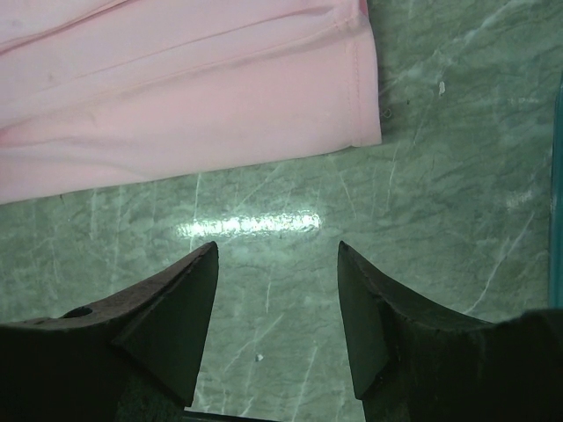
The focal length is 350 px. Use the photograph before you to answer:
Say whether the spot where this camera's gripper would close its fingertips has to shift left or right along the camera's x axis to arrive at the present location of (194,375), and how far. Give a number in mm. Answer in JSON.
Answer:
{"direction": "left", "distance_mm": 26}

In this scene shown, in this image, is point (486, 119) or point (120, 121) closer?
point (486, 119)

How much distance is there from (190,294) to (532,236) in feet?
0.736

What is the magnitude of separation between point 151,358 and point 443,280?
0.734 feet

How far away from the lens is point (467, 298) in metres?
0.248

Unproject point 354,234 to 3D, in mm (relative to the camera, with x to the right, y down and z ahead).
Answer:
(49, 19, 258)

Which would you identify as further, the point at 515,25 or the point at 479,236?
the point at 479,236

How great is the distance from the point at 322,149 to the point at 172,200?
0.137 metres

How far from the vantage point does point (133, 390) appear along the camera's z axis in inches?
2.80

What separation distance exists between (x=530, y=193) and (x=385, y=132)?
0.099 metres

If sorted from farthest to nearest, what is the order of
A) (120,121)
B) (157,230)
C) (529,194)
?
(157,230) → (120,121) → (529,194)

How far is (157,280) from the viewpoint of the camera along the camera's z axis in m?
0.100

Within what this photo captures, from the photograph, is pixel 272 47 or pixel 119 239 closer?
pixel 272 47

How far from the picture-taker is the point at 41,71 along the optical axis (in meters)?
0.294

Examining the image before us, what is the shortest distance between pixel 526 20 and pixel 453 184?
10.1cm

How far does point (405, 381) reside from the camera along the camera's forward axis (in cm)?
6.3

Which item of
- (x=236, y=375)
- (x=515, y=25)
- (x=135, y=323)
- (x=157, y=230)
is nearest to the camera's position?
(x=135, y=323)

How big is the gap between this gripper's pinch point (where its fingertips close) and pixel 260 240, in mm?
133

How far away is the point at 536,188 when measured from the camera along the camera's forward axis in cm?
21.7

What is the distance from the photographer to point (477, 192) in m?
0.227

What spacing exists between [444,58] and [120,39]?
23.5 cm

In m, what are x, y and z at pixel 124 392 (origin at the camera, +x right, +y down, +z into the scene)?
(-0.033, 0.037, 0.069)

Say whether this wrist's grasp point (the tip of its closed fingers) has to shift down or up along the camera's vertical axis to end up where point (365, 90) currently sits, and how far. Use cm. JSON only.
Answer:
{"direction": "up", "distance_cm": 9.3}

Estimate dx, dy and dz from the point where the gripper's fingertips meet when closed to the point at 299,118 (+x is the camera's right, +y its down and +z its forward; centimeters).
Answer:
(1.3, -8.2, 9.3)

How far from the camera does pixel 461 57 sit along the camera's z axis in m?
0.209

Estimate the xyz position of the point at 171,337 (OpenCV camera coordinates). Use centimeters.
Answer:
(-3.1, 3.4, 9.2)

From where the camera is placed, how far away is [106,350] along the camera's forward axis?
60 millimetres
